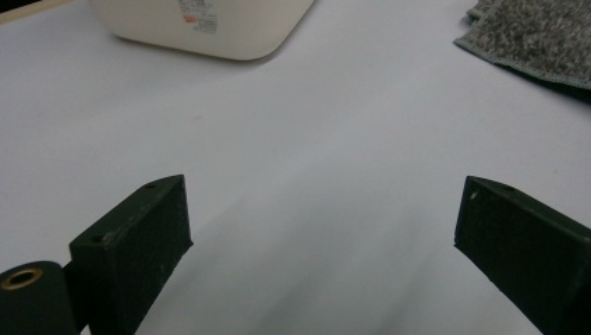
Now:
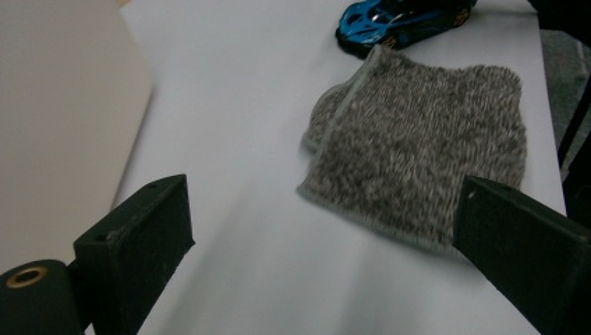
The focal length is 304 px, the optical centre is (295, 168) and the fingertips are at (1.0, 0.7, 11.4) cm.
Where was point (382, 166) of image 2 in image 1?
[548, 24]
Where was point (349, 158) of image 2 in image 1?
[515, 18]
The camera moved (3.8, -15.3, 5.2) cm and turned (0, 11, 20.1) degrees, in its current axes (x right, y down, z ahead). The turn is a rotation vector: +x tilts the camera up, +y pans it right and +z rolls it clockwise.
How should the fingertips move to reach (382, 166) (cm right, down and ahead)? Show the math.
Same point in image 1: (548, 24)
Lens distortion: small
With the camera's turn undone = (548, 24) rotated by (0, -11, -20.1) degrees = (408, -21)
Shift in y = -21 - 166 = -187 px
Pixels from centre = -21 - 168 = -189 px
Depth = (focal length * move down - pixels from centre * move ahead) / shift = (304 * (-15.3) - (-189) * 5.2) / (-187) = (-4651.2 - (-982.8)) / (-187) = -3668.4 / (-187) = 19.6 cm
Right of the camera = (x - centre x) * depth / focal length = (382 - 295) * 19.6 / 304 = 5.6 cm
Down from the camera = (y - centre y) * depth / focal length = (166 - 168) * 19.6 / 304 = -0.1 cm
Offset = (right, down, depth) - fingertips = (5.6, -0.1, 19.6) - (1.0, 0.7, 11.4) = (4.6, -0.8, 8.2) cm
If I closed now, would that point be between the fingertips? no
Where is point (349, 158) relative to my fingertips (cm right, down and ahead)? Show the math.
Same point in image 1: (515, 18)
Lens distortion: small
With the camera's turn undone = (515, 18) rotated by (0, -11, -20.1) degrees = (381, -19)
Shift in y = -19 - 158 = -177 px
Pixels from centre = -19 - 168 = -187 px
Depth = (focal length * move down - pixels from centre * move ahead) / shift = (304 * (-15.3) - (-187) * 5.2) / (-177) = (-4651.2 - (-972.4)) / (-177) = -3678.8 / (-177) = 20.8 cm
Right of the camera = (x - centre x) * depth / focal length = (349 - 295) * 20.8 / 304 = 3.7 cm
Down from the camera = (y - centre y) * depth / focal length = (158 - 168) * 20.8 / 304 = -0.7 cm
Offset = (right, down, depth) - fingertips = (3.7, -0.7, 20.8) - (1.0, 0.7, 11.4) = (2.7, -1.4, 9.4) cm
If I closed now, would that point be between the fingertips? no
